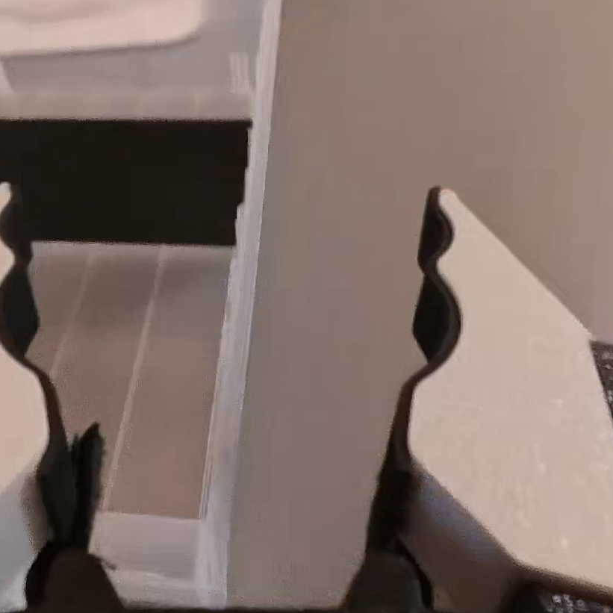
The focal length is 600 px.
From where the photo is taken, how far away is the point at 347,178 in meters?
0.315

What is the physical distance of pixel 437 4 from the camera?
41.8 centimetres

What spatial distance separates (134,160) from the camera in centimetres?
23.0

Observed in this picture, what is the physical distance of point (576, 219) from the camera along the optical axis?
0.301m

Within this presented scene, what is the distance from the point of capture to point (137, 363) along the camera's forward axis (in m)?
0.247

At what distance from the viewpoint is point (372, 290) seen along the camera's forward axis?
0.896 ft

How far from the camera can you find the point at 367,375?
0.249 meters

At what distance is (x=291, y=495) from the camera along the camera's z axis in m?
0.221

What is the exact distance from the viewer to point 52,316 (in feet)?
0.846

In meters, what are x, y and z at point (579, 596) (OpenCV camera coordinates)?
(0.026, 0.027, 0.066)

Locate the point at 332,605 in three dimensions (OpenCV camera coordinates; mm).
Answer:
(6, 91, 203)
